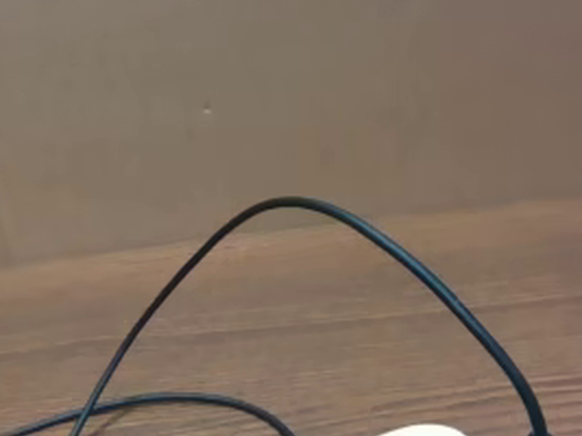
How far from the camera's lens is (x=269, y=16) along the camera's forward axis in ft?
1.91

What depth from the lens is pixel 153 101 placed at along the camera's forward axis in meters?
0.59

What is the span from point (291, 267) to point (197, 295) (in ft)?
0.27

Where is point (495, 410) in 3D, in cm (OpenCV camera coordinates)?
(10.7, 10.4, 40.0)

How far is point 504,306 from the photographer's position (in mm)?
503

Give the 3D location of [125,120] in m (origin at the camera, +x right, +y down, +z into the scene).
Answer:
(-0.141, -0.082, 0.591)

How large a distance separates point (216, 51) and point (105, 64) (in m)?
0.09

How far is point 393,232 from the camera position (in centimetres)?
62.4

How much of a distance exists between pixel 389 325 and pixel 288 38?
248 mm

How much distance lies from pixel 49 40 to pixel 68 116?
64mm

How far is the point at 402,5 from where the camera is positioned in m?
0.59

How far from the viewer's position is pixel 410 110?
2.053 ft

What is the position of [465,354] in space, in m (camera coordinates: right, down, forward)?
(0.103, 0.084, 0.452)

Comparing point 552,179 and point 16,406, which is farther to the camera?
point 552,179

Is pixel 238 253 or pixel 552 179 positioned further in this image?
pixel 552 179

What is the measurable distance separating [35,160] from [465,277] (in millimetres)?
359

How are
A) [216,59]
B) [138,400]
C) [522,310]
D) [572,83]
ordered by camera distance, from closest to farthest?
[138,400], [522,310], [216,59], [572,83]

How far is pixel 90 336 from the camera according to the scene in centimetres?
48.9

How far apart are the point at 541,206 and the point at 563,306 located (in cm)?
17.2

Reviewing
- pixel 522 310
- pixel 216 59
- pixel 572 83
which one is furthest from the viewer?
pixel 572 83

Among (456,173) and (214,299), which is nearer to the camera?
(214,299)

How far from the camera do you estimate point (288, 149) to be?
0.62 meters

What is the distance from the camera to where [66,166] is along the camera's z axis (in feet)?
1.96
